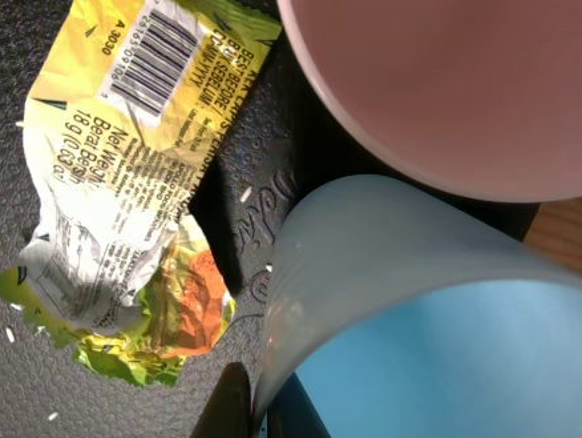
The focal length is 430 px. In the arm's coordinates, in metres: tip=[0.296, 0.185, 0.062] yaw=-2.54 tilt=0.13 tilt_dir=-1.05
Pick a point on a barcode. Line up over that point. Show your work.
Barcode: at (162, 52)
Going straight down, the gripper lands at: (256, 275)
Offset right in the image ≈ -0.026 m
Offset up in the image ≈ 0.075 m
Image right, in the arm's axes = (cos(yaw), sin(yaw)) = (cos(-2.54), sin(-2.54)) = (-0.824, -0.566)
Image up, in the arm's axes = (-sin(yaw), cos(yaw)) = (0.566, -0.824)
Move = offset right * image right + offset up * image up = -0.026 * (-0.824, -0.566) + 0.075 * (0.566, -0.824) = (0.064, -0.047) m
Target = tip + move = (0.296, 0.185) + (0.064, -0.047) = (0.360, 0.138) m
Length of the move = sqrt(0.064^2 + (-0.047)^2) = 0.079 m
Lined up before moving (within 0.02 m)? 0.079 >= 0.02, so no
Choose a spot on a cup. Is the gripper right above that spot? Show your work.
Cup: at (488, 372)
Going straight down, the gripper lands at: (256, 275)
Offset right in the image ≈ 0.059 m
Offset up in the image ≈ -0.003 m
Image right, in the arm's axes = (cos(yaw), sin(yaw)) = (cos(-2.54), sin(-2.54)) = (-0.824, -0.566)
Image up, in the arm's axes = (-sin(yaw), cos(yaw)) = (0.566, -0.824)
Move = offset right * image right + offset up * image up = 0.059 * (-0.824, -0.566) + (-0.003) * (0.566, -0.824) = (-0.050, -0.031) m
Target = tip + move = (0.296, 0.185) + (-0.050, -0.031) = (0.246, 0.154) m
Length of the move = sqrt((-0.050)^2 + (-0.031)^2) = 0.059 m
Lined up (within 0.02 m)? 0.059 >= 0.02, so no
